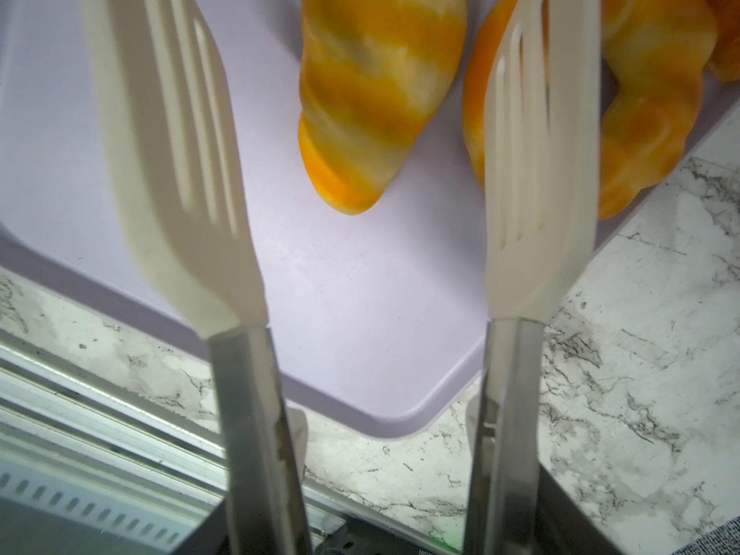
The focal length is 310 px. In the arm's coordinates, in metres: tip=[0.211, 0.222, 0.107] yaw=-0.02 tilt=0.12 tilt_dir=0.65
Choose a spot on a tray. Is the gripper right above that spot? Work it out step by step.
Tray: pixel (374, 280)
Where the gripper would land: (381, 295)
Gap right in the image ≈ -0.003 m
Gap up in the image ≈ 0.009 m
Image right, in the arm's axes = (cos(yaw), sin(yaw)) = (cos(-0.02), sin(-0.02)) = (1.000, -0.020)
Image up, in the arm's axes = (-sin(yaw), cos(yaw)) = (0.020, 1.000)
Move = gap right · image right + gap up · image up = -0.003 · (1.000, -0.020) + 0.009 · (0.020, 1.000) = (-0.003, 0.009) m
Target = tip + move = (0.211, 0.222) + (-0.003, 0.009) = (0.208, 0.231) m
Length of the move = √((-0.003)² + 0.009²) = 0.009 m
Lined up (within 0.02 m)? 0.009 < 0.02, so yes
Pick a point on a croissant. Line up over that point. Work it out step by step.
Croissant: pixel (383, 49)
Where the gripper would land: (381, 295)
Gap right in the image ≈ 0.001 m
Gap up in the image ≈ 0.106 m
Image right, in the arm's axes = (cos(yaw), sin(yaw)) = (cos(-0.02), sin(-0.02)) = (1.000, -0.020)
Image up, in the arm's axes = (-sin(yaw), cos(yaw)) = (0.020, 1.000)
Move = gap right · image right + gap up · image up = 0.001 · (1.000, -0.020) + 0.106 · (0.020, 1.000) = (0.003, 0.106) m
Target = tip + move = (0.211, 0.222) + (0.003, 0.106) = (0.214, 0.328) m
Length of the move = √(0.003² + 0.106²) = 0.106 m
Lined up before the move (within 0.02 m)? 0.106 ≥ 0.02, so no
